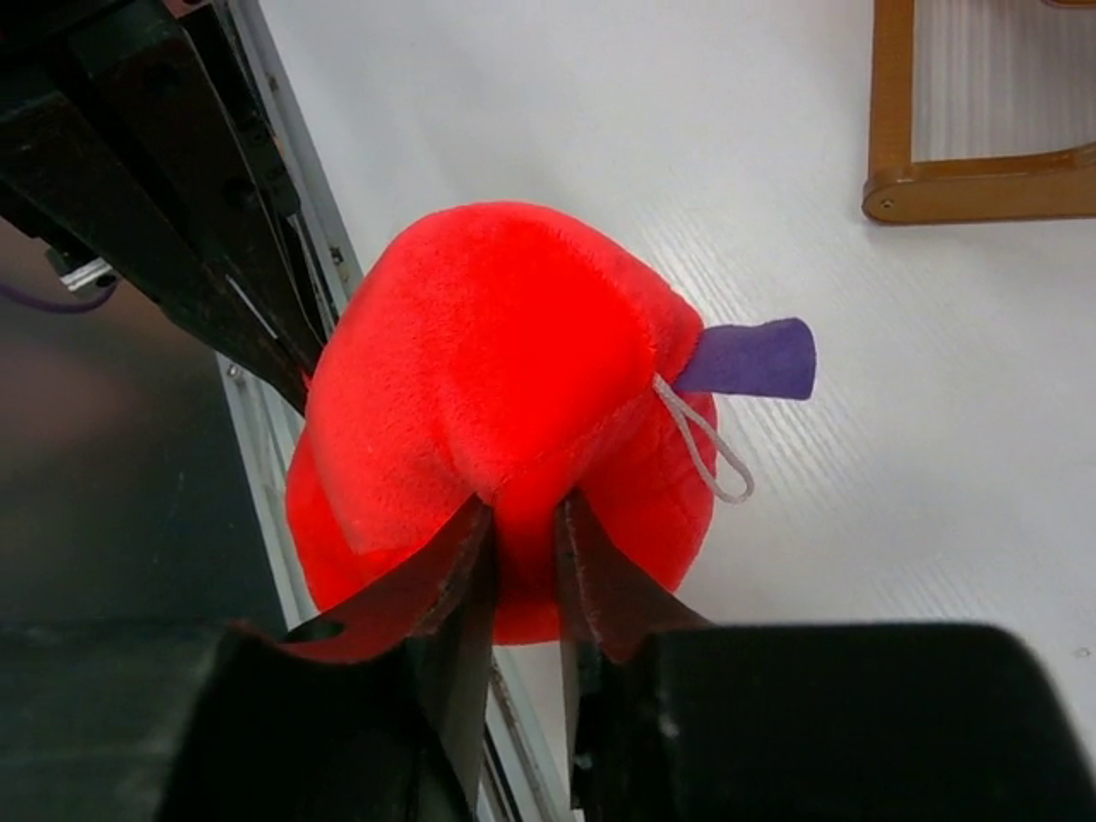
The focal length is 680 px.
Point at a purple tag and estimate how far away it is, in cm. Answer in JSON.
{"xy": [754, 358], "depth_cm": 15.8}
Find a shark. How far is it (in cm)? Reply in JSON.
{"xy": [497, 358], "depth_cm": 14.9}
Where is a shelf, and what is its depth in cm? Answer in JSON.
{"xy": [959, 180], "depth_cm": 31.3}
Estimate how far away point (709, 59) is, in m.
0.424
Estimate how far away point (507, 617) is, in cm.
14.6
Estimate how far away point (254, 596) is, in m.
0.434
